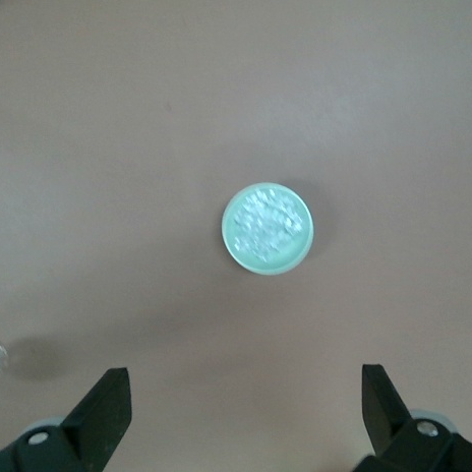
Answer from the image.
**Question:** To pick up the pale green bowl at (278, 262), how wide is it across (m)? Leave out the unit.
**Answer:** 0.135

